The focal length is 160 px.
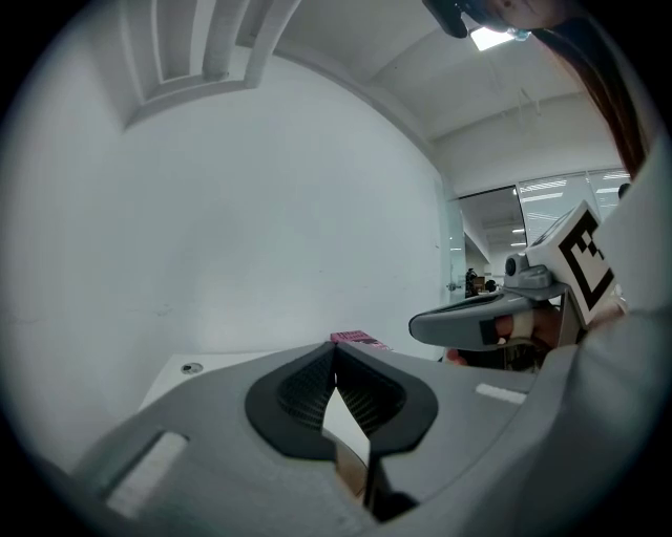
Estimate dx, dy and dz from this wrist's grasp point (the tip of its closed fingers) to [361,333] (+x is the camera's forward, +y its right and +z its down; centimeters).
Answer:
(60.6, 11.8, 27.2)

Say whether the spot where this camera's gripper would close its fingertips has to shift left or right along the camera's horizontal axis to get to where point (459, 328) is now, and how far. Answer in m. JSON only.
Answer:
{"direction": "right", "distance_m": 0.084}

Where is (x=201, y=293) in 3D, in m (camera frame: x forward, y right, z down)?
(0.443, -0.459, 0.096)

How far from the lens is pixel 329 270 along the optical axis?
0.730 metres

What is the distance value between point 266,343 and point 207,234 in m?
0.460

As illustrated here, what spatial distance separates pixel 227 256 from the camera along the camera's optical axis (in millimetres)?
500

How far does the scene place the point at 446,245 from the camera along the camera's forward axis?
1598mm

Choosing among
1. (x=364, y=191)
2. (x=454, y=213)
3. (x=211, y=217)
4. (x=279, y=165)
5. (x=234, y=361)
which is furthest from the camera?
(x=454, y=213)

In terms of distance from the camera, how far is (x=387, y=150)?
3.595 feet

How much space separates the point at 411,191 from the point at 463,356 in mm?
1424

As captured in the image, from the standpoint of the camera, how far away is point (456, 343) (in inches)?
3.81

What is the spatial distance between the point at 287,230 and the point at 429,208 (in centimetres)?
147.9

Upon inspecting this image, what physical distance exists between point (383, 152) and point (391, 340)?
4.547 feet

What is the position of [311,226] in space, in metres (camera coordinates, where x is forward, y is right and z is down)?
(0.692, -0.107, -0.176)

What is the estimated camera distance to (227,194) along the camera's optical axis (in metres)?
0.501

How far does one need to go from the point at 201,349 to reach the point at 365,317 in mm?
768

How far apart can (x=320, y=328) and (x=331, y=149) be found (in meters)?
0.950

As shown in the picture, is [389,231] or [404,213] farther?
[404,213]

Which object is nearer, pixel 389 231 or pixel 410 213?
pixel 389 231

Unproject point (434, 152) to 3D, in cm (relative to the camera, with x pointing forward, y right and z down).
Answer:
(204.1, 163.6, -187.0)

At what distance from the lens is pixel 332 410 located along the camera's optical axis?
0.895 feet

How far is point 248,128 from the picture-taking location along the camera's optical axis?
53.1 centimetres

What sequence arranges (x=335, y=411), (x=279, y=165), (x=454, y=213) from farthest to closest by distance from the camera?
(x=454, y=213)
(x=279, y=165)
(x=335, y=411)

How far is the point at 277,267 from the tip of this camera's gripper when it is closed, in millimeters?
546

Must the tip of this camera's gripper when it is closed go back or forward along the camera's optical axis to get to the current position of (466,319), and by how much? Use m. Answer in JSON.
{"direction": "back", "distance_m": 0.019}

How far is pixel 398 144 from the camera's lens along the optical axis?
1218 millimetres

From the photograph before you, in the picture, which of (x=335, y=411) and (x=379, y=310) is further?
(x=379, y=310)
